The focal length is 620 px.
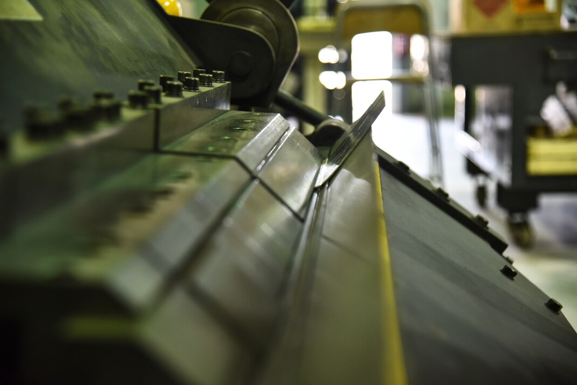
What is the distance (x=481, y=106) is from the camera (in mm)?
4065

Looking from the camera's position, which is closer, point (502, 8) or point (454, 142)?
point (502, 8)

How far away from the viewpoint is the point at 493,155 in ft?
10.5

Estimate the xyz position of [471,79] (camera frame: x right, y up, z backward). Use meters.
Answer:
(0.83, 0.51, -2.83)

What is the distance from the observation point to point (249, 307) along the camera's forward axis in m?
0.47

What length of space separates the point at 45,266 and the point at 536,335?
2.18 feet

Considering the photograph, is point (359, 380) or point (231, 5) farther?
point (231, 5)

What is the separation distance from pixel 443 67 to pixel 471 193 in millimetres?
824

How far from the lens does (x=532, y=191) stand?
279 centimetres

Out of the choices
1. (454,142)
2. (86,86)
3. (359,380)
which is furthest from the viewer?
(454,142)

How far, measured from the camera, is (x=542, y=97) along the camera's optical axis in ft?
9.05

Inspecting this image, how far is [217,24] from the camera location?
117 cm

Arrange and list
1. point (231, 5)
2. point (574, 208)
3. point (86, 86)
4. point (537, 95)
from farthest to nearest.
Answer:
point (574, 208)
point (537, 95)
point (231, 5)
point (86, 86)

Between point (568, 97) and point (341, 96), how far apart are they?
1.60 m

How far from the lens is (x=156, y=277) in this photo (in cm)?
39

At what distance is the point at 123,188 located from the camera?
502 millimetres

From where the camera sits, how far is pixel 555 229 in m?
3.09

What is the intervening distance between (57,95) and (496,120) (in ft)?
9.75

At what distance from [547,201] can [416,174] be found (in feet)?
9.18

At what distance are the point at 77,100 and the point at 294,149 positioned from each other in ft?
1.23

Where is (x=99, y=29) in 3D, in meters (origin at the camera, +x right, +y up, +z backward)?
(-0.25, 0.22, -0.83)

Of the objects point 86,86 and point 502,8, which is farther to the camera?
point 502,8

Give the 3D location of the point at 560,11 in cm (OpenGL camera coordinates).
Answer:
(120, 80, -274)
